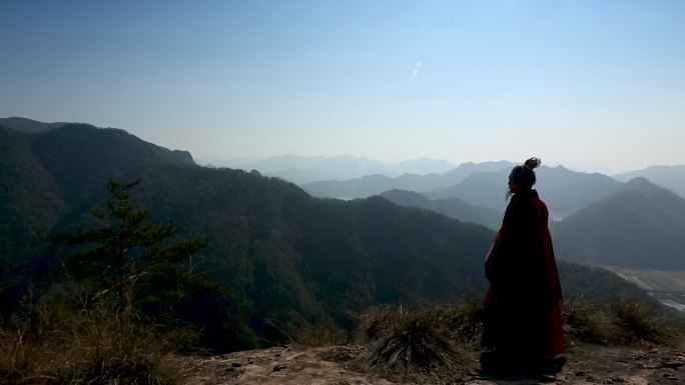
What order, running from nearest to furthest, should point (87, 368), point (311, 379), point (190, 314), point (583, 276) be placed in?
point (87, 368) → point (311, 379) → point (190, 314) → point (583, 276)

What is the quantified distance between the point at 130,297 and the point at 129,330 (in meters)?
0.22

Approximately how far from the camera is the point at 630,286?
61.1 m

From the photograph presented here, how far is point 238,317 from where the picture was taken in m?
58.6

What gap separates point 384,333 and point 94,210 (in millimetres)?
18178

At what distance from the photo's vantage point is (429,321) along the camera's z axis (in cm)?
377

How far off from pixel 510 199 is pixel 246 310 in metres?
66.0

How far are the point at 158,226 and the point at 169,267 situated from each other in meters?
2.15

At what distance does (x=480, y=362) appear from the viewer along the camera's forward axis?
365cm

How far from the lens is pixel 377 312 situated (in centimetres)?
458

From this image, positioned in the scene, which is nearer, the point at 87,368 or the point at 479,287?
the point at 87,368

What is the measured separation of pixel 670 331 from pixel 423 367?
144 inches

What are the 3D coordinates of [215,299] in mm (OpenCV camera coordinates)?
(-19613, 16590, 61250)

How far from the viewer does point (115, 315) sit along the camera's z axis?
112 inches

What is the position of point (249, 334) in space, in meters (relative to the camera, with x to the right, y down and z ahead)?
(-12.54, 19.25, 53.56)

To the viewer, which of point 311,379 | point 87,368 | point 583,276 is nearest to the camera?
point 87,368

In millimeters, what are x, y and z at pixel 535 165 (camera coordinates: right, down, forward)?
(1851, -260, 3799)

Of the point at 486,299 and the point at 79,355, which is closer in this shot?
the point at 79,355

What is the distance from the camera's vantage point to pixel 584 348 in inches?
166

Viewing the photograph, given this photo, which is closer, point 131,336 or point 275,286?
point 131,336

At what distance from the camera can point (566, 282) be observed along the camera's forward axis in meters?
69.9

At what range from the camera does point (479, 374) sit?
3.37 m

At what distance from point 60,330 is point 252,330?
58344 millimetres
